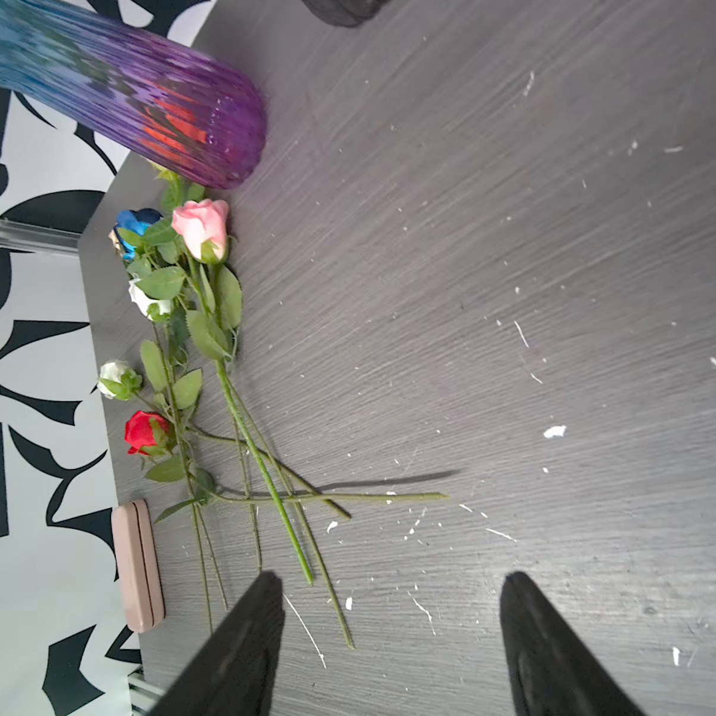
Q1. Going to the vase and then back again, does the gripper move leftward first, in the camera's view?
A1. yes

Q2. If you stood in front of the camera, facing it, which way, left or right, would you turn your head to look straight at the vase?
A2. right

